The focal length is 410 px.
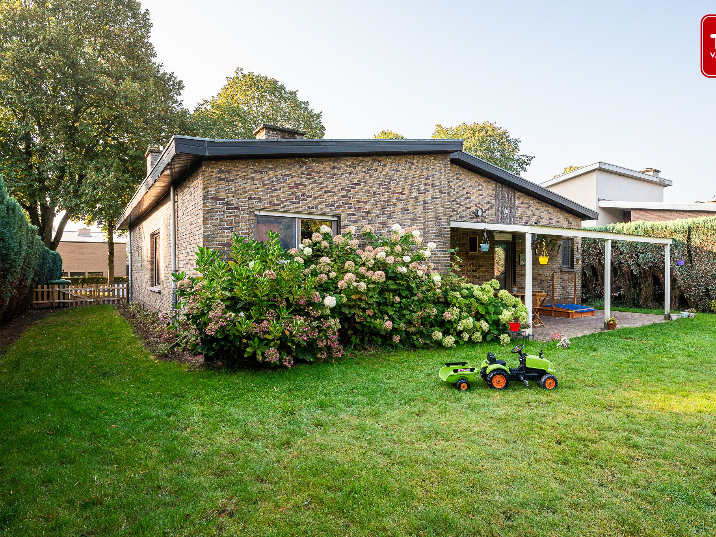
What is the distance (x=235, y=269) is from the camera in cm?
545

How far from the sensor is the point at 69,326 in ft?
33.4

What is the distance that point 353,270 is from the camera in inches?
255

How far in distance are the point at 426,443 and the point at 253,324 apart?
2862 mm

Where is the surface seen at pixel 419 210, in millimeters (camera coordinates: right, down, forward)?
(1325, -1241, 8622)

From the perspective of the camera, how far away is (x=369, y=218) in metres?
7.98

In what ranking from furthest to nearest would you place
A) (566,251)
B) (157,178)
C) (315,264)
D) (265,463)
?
(566,251)
(157,178)
(315,264)
(265,463)

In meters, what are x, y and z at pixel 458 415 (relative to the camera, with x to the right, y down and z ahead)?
(1.00, 1.45, 3.98)

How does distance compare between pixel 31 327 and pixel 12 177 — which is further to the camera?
pixel 12 177

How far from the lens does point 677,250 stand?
1230 cm

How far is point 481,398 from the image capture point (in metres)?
4.48

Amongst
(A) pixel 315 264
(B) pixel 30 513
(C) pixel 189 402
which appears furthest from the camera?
(A) pixel 315 264

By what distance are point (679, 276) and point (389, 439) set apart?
13328 mm

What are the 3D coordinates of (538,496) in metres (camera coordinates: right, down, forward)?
(1.14, 1.43, 2.50)

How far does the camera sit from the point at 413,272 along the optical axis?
715 centimetres

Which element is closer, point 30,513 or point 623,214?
point 30,513

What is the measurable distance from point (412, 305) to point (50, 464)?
16.7 ft

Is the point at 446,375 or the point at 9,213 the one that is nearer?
the point at 446,375

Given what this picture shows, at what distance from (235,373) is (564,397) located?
4.08 meters

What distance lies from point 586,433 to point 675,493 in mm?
937

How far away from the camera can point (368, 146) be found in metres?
7.73

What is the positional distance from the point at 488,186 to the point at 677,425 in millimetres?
8065

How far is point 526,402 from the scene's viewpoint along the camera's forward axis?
4302mm
